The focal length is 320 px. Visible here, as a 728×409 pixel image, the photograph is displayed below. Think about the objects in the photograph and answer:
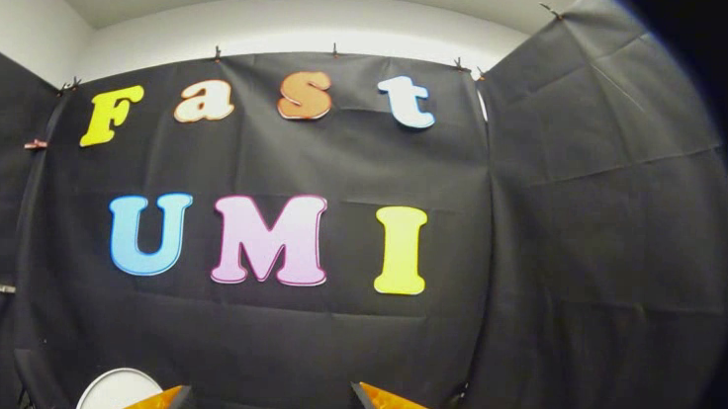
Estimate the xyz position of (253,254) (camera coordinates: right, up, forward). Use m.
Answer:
(-0.329, -0.169, 0.920)

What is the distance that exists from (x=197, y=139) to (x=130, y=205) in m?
0.376

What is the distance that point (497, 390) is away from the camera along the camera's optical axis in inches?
30.32

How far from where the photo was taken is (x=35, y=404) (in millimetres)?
555

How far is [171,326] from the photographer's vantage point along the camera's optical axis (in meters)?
0.814

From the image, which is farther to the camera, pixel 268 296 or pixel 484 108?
pixel 484 108

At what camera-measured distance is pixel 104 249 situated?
87.7cm

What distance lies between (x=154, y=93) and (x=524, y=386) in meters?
1.834

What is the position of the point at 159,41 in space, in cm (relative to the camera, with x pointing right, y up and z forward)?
(-100.4, 112.4, 133.2)

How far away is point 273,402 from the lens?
765 millimetres

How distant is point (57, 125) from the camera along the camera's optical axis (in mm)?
1060

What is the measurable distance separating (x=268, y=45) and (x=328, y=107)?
0.555m

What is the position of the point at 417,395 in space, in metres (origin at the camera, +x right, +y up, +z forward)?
(0.209, -0.651, 0.833)

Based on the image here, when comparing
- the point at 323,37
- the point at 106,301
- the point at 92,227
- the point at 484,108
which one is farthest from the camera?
the point at 323,37

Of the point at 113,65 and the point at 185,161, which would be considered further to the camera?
the point at 113,65

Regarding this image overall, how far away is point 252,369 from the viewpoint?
2.609ft

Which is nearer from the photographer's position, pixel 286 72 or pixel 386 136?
pixel 386 136

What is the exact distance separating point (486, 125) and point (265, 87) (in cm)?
85.3

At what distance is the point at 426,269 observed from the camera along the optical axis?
3.149ft

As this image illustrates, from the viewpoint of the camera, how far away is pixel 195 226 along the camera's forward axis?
93.7 cm

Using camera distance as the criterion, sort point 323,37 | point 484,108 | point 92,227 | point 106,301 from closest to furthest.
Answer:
point 106,301, point 92,227, point 484,108, point 323,37

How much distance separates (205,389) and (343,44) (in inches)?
65.45

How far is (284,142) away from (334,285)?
1.873 ft
